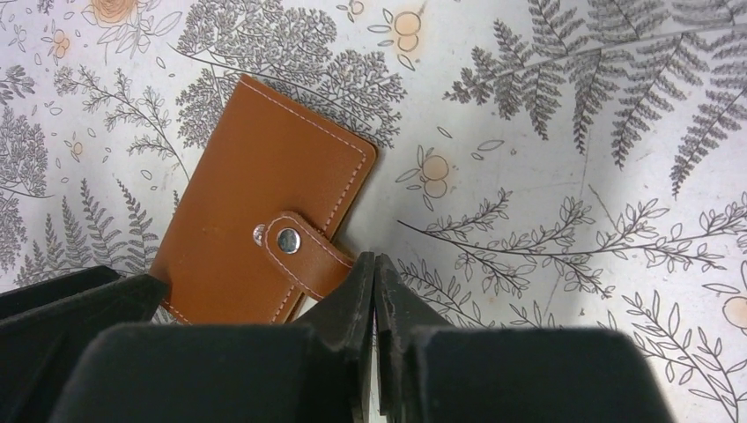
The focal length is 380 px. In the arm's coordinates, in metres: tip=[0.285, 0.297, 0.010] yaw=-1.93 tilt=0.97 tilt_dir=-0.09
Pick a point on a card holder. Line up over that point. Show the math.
Card holder: pixel (247, 256)
Spot straight below the gripper: (380, 261)
Error right in the picture ~ -0.048 m
Error up in the picture ~ 0.002 m
Picture right, in the arm's axes = (cos(yaw), sin(yaw)) = (cos(-1.93), sin(-1.93)) = (-0.352, -0.936)
Picture up, in the arm's axes = (-sin(yaw), cos(yaw)) = (0.936, -0.352)
Move = error right * picture right + error up * picture up = -0.048 * (-0.352, -0.936) + 0.002 * (0.936, -0.352) = (0.019, 0.044) m
Goal = tip + move = (0.285, 0.297) + (0.019, 0.044) = (0.304, 0.341) m
Distance to move = sqrt(0.019**2 + 0.044**2) = 0.048 m
Lined up to begin with (within 0.02 m)? 0.048 >= 0.02, so no
